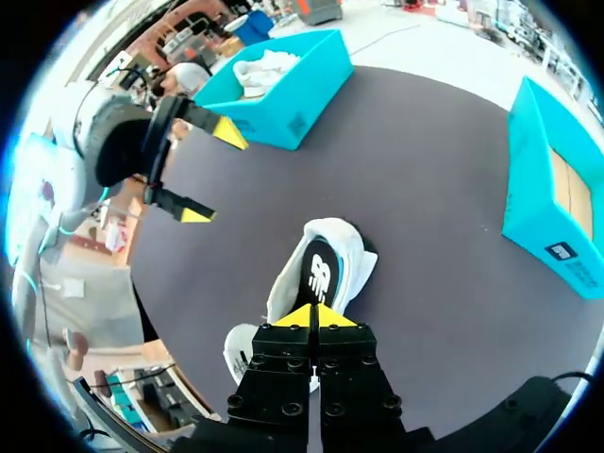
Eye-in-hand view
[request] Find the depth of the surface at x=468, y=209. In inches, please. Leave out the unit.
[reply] 9.5
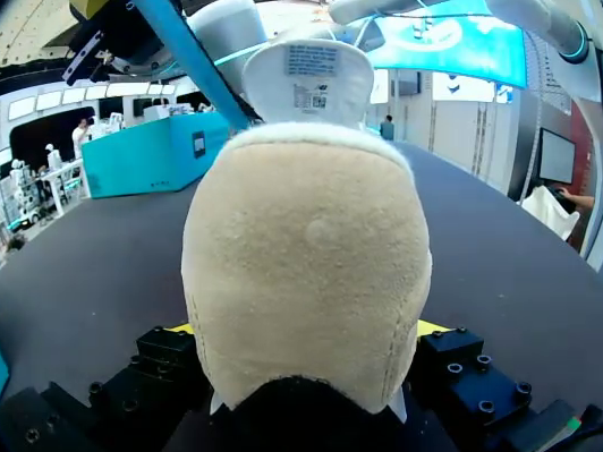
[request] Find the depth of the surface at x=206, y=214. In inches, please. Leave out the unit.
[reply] 2.1
